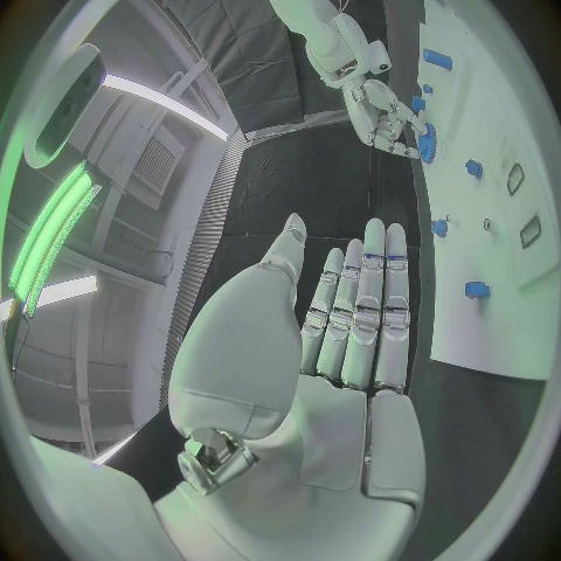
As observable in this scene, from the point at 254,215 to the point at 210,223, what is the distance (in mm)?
567

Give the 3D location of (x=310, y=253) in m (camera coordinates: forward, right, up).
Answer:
(0.811, 0.142, 0.125)

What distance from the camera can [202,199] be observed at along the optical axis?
1.55 meters

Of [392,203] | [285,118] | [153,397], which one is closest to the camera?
[392,203]

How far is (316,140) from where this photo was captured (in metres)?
0.95

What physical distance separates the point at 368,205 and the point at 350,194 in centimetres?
11.5

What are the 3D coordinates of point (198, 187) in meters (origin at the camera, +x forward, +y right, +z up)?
(1.665, -1.055, 0.950)

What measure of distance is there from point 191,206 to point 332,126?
1651 mm

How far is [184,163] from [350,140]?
224.1 cm

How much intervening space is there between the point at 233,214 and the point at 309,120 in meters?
0.93

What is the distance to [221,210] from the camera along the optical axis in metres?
1.31

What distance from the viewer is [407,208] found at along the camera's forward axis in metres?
0.59

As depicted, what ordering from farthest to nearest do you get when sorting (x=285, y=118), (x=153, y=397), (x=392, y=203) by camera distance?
(x=153, y=397)
(x=285, y=118)
(x=392, y=203)

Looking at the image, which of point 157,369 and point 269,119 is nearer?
point 269,119

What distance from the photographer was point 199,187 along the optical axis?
1654 mm

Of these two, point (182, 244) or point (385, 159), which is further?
point (182, 244)

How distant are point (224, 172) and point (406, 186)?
159.2 cm

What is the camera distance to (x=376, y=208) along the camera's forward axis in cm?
67.1

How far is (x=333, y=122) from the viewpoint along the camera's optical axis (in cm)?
95.4

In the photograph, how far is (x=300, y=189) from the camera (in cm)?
91.6

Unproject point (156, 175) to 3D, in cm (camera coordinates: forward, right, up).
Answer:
(149.9, -167.0, 112.8)

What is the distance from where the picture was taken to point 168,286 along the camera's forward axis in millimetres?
1518

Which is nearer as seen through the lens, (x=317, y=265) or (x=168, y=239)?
(x=317, y=265)
